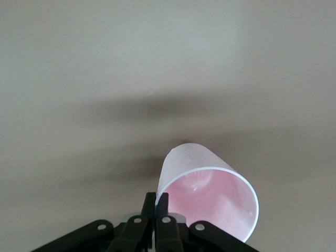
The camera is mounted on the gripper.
Say the depth of the surface at x=259, y=148. In centimetres, please. Roughly is fine. Leave out the unit. -> 26
Say the depth of the pink cup at pixel x=207, y=197. In centimetres, please. Roughly is fine. Leave out the unit. -> 22
Say the depth of the surface at x=243, y=217. In centimetres, please. Roughly is fine. Leave out the unit. -> 16
